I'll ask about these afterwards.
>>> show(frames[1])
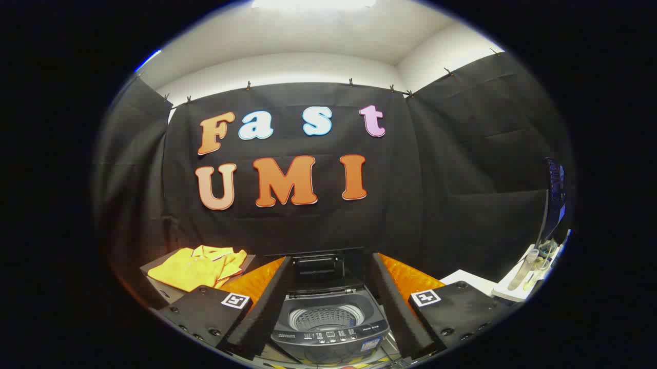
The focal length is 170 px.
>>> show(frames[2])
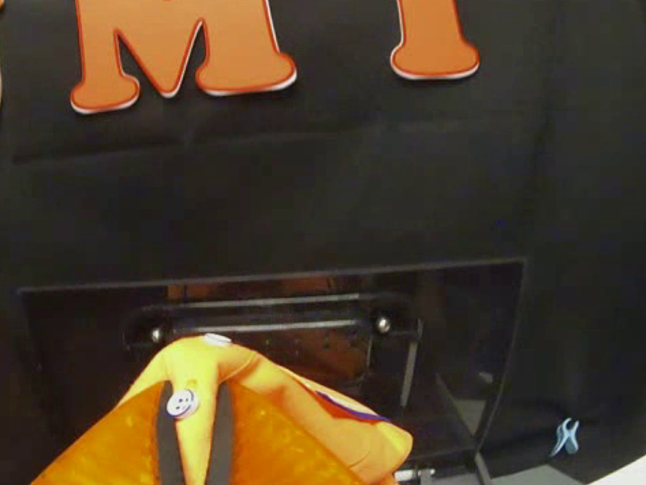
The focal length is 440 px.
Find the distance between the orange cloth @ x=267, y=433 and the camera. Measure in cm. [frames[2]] approximately 11.3 centimeters
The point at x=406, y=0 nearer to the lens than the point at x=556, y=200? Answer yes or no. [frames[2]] yes
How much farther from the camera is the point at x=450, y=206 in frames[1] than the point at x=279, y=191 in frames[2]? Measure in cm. 16.6 centimeters
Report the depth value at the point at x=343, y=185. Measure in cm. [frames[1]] approximately 101.4 centimeters
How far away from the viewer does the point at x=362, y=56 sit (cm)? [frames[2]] approximately 64.0 centimeters
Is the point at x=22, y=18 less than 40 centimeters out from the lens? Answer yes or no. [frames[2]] no
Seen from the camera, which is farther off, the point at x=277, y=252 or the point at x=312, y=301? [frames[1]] the point at x=277, y=252
